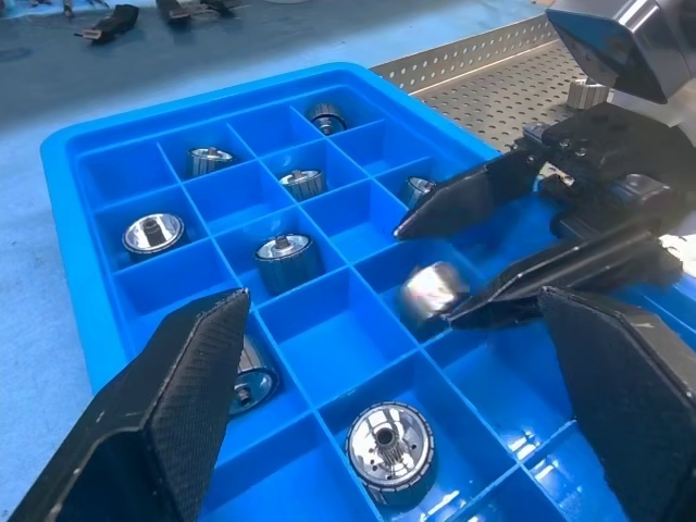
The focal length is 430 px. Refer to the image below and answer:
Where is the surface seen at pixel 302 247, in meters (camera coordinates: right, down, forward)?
(-0.025, -0.009, 0.242)

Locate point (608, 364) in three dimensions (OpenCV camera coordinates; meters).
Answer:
(0.047, 0.018, 0.077)

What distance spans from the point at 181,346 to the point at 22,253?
298 mm

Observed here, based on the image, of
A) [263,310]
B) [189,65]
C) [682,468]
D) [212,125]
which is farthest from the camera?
[189,65]

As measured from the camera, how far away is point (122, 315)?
7.68 inches

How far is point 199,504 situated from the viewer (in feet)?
0.23

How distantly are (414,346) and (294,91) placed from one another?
22.4cm

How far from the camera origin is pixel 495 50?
1.647 feet

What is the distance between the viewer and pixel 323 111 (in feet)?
1.10

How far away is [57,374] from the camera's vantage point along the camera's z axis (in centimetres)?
22.9

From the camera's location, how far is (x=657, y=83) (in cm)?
14.1

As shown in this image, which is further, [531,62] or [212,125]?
[531,62]

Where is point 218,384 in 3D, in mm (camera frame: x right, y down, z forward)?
(-25, 23, 82)

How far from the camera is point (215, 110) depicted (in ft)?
0.98

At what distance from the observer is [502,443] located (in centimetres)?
16.4

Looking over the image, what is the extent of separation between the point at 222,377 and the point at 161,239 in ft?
0.61

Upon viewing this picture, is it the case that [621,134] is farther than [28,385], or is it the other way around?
[28,385]

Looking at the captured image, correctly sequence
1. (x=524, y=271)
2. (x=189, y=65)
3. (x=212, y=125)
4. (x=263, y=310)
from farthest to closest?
(x=189, y=65) → (x=212, y=125) → (x=263, y=310) → (x=524, y=271)

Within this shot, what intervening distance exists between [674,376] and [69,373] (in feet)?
0.86

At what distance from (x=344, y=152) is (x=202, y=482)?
0.812ft

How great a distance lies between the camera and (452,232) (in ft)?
0.70

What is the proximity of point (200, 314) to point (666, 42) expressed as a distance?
0.523 feet
